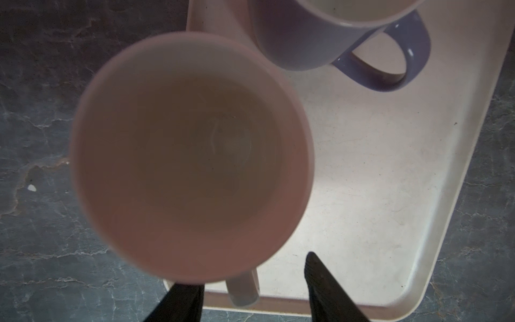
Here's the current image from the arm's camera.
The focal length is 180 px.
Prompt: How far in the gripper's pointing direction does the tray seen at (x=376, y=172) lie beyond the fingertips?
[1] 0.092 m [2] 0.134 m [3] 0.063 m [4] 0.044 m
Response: [1] 0.092 m

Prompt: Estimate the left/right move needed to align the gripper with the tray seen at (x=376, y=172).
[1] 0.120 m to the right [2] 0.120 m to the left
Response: [1] 0.120 m to the right

